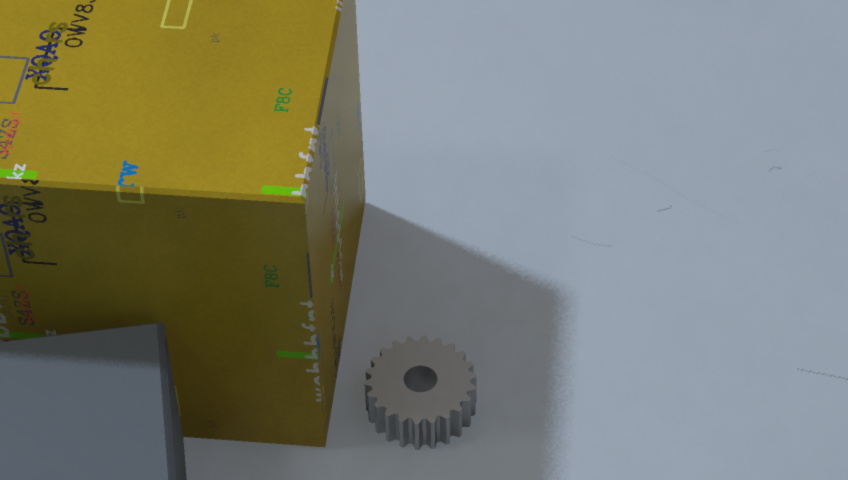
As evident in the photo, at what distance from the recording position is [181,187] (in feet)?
1.184

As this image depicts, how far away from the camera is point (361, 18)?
500 mm

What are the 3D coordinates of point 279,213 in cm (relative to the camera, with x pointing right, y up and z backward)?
(-2.6, 0.5, -36.1)

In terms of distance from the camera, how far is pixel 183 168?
364 mm

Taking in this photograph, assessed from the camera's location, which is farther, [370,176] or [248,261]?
[370,176]

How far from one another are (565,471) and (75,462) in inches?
3.99

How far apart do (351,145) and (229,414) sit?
62 millimetres

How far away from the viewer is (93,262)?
377 mm

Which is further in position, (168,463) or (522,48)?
(522,48)

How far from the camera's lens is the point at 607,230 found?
0.452 meters

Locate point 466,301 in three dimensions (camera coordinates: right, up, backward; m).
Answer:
(0.009, -0.013, -0.439)

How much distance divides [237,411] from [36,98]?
7.6 cm

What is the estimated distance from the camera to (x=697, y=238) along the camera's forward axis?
450mm

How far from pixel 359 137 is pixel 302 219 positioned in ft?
0.258

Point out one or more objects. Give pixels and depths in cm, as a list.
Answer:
- gear (420, 392): 41.2 cm

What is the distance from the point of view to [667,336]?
0.432 metres

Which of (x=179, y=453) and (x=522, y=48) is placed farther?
(x=522, y=48)

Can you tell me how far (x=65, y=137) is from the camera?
36.9cm
